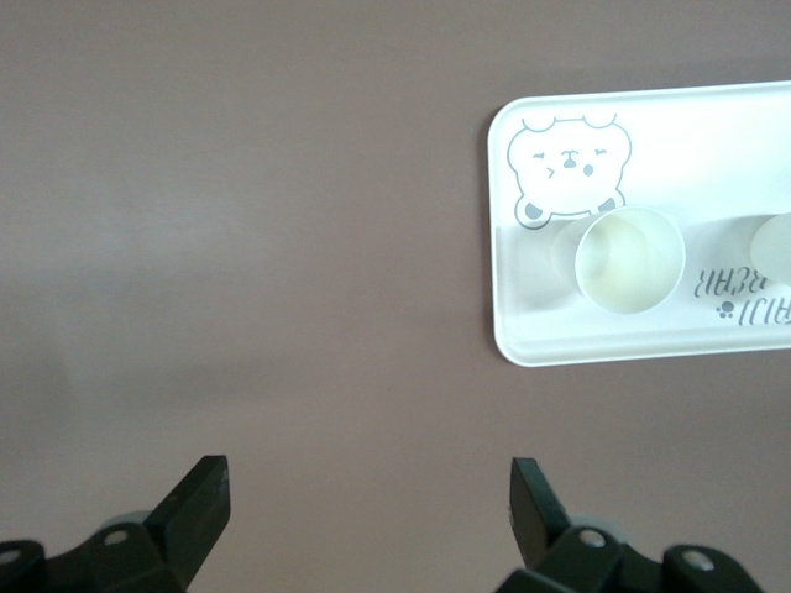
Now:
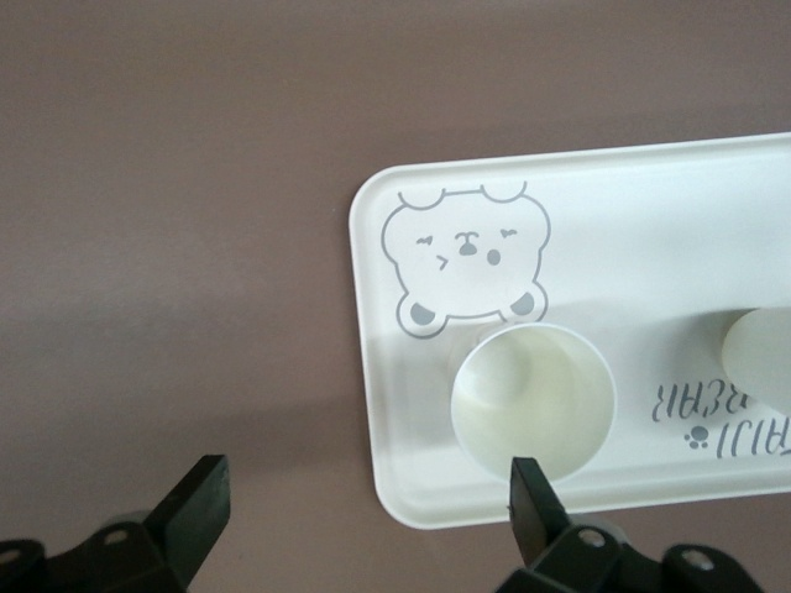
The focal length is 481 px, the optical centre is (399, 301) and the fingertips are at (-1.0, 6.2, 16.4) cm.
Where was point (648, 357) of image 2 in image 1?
[695, 248]
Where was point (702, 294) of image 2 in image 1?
[739, 203]
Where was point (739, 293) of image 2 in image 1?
[767, 202]
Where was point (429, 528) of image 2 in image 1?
[531, 366]
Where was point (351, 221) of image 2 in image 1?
[489, 139]
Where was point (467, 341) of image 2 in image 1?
[566, 231]
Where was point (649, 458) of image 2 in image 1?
[689, 324]
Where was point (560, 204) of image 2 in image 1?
[640, 131]
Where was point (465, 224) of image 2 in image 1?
[569, 144]
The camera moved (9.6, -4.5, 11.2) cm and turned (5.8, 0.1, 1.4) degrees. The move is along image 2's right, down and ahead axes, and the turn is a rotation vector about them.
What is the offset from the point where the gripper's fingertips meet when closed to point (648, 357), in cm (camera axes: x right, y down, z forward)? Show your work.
Match in image 1: (695, 248)
Lens distortion: small
With the camera's turn undone = (695, 248) rotated by (-5.8, -0.1, -1.4) degrees = (691, 290)
Shift in y = 290 - 357 = -67 px
Pixels from centre = 290 - 301 = -11 px
Depth = (focal length × move down - pixels from centre × move ahead) / shift = (481 × (-4.5) - (-11) × 11.2) / (-67) = (-2164.5 - (-123.2)) / (-67) = -2041.3 / (-67) = 30.5 cm
Right of the camera ≈ 16.0 cm
Down from the camera ≈ 3.6 cm
Offset = (right, down, depth) - fingertips = (16.0, 3.6, 30.5) - (-1.0, 6.2, 16.4) = (17.0, -2.6, 14.1) cm
Between the fingers? no
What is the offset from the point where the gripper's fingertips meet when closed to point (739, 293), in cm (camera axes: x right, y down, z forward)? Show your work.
Match in image 1: (767, 202)
Lens distortion: small
With the camera's turn undone = (767, 202) rotated by (-5.8, -0.1, -1.4) degrees = (758, 243)
Shift in y = 243 - 293 = -50 px
Pixels from centre = 243 - 301 = -58 px
Depth = (focal length × move down - pixels from centre × move ahead) / shift = (481 × (-4.5) - (-58) × 11.2) / (-50) = (-2164.5 - (-649.6)) / (-50) = -1514.9 / (-50) = 30.3 cm
Right of the camera ≈ 21.7 cm
Down from the camera ≈ -0.5 cm
Offset = (right, down, depth) - fingertips = (21.7, -0.5, 30.3) - (-1.0, 6.2, 16.4) = (22.7, -6.7, 13.9) cm
Between the fingers? no
